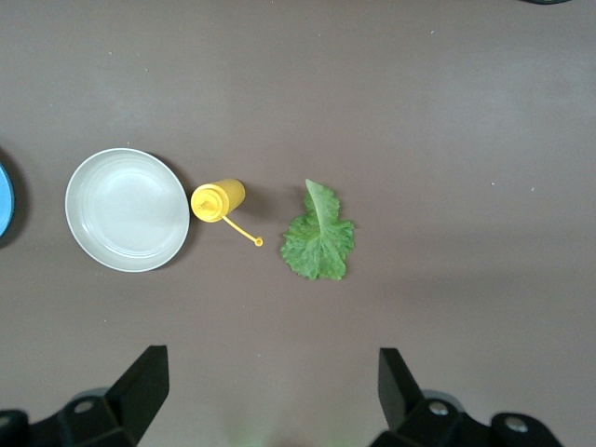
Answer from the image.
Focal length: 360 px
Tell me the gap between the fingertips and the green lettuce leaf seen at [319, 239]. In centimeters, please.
41.2

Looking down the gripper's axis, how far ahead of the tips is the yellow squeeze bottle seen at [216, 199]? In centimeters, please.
27.5

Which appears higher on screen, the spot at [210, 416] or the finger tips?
the finger tips

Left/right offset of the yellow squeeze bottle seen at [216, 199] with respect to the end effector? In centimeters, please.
8.6 to the left

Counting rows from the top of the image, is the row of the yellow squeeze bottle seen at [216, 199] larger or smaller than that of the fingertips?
smaller

